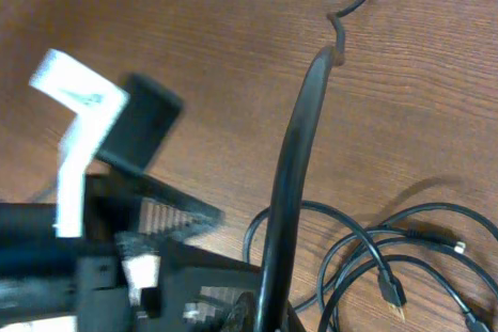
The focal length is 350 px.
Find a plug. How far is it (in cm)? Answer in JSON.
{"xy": [390, 283], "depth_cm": 30.5}
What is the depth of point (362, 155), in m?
0.328
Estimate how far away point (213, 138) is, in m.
0.401
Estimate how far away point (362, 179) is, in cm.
32.6
